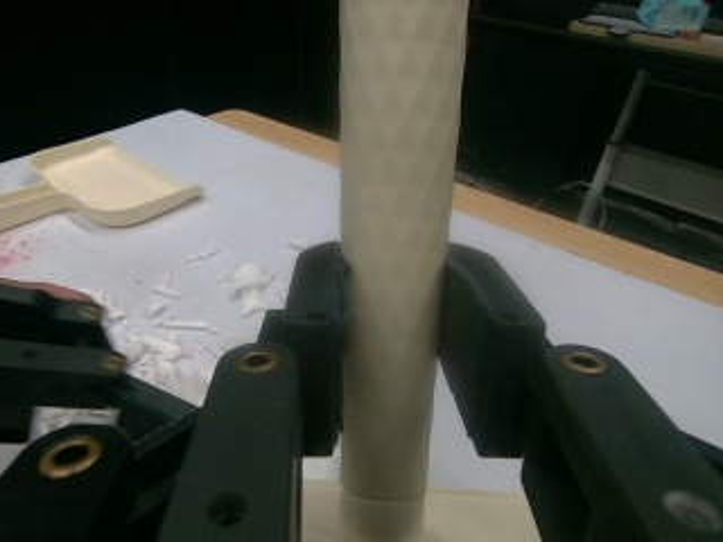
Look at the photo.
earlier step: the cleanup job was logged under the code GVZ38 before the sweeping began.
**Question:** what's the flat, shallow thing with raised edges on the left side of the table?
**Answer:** it looks like a small dustpan.

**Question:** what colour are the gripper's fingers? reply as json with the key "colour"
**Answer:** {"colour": "black"}

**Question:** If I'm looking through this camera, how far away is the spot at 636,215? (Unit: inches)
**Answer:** 62.9

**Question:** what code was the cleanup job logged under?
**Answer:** GVZ38

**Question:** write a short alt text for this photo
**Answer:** a black robot gripper holds a cream textured handle upright over a white table scattered with white scraps.

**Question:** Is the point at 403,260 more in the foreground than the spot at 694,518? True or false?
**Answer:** False

